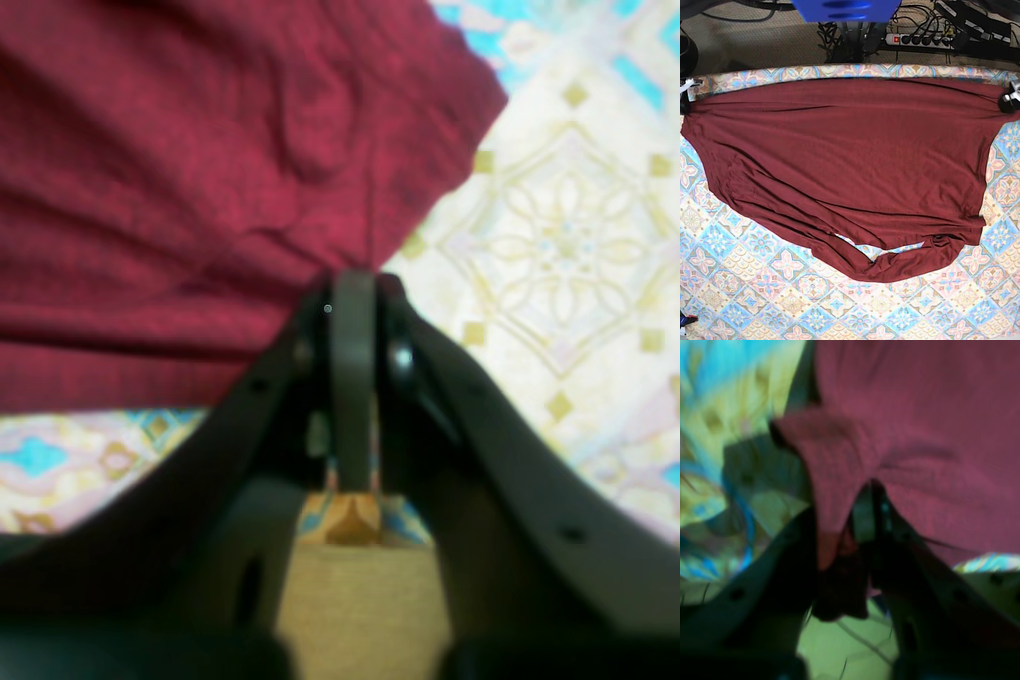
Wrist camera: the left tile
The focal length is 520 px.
Query: Identify whichever of the surface at (206,571) and the surface at (521,110) lies farther from the camera.
Result: The surface at (521,110)
Query: I'd like the distance from the camera to the surface at (638,371).
Result: 151 millimeters
Query: Say how far the surface at (474,299) is from the surface at (390,160).
Result: 49 millimeters
Query: Give me the depth of the surface at (89,281).
Result: 145 millimeters
Query: If I'm looking through this camera, how far away is the surface at (474,299)?
Result: 157 millimeters
